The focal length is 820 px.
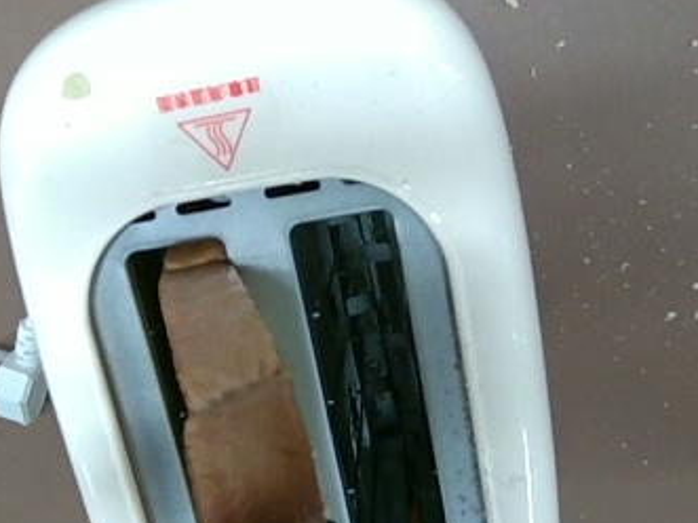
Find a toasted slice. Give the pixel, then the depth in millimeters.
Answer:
(230, 437), 140 millimeters

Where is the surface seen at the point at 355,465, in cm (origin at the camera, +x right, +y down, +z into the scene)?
(0.2, 5.6, 22.5)

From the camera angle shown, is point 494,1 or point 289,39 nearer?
point 289,39

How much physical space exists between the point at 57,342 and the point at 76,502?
23.1 cm

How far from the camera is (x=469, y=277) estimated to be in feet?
0.64

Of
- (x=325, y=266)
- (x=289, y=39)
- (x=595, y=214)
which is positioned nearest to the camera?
(x=289, y=39)

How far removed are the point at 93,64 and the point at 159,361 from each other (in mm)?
75

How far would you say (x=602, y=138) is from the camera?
0.35 m

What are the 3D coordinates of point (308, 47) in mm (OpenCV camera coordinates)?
(-9, -48, 184)

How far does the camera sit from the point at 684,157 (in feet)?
1.14

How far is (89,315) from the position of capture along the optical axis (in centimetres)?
20.2

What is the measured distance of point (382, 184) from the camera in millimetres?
192

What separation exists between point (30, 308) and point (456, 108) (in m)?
0.12

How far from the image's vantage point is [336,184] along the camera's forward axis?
0.643 feet

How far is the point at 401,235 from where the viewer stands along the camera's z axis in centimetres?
19.7

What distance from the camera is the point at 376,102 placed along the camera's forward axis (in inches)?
7.32

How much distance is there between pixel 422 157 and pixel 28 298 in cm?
10.4

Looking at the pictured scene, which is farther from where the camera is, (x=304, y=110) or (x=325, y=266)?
(x=325, y=266)
